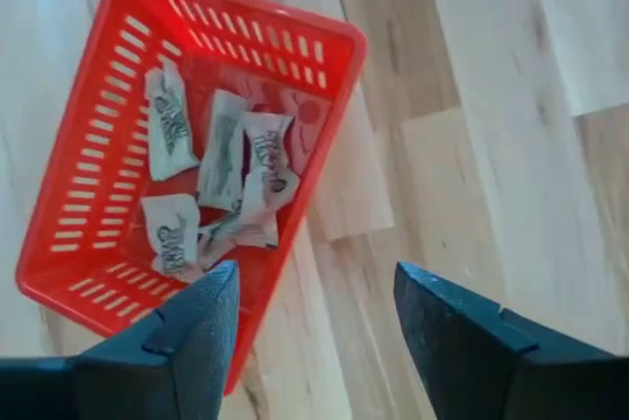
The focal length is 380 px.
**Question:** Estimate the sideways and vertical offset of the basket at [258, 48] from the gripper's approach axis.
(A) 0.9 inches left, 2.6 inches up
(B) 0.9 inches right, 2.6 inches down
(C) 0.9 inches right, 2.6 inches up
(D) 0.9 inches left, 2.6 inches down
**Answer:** (A)

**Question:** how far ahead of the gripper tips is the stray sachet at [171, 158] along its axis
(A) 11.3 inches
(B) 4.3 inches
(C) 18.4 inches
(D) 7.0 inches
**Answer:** (B)

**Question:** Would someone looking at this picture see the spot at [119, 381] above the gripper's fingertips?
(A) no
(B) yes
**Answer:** (A)

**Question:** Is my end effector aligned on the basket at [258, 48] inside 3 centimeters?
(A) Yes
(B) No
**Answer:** (B)

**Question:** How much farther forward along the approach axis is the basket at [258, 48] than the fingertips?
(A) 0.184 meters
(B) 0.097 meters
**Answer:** (B)

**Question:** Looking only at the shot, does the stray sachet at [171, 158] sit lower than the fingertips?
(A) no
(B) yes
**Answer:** (A)

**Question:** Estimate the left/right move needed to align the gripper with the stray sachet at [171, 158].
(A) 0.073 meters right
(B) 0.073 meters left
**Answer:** (B)

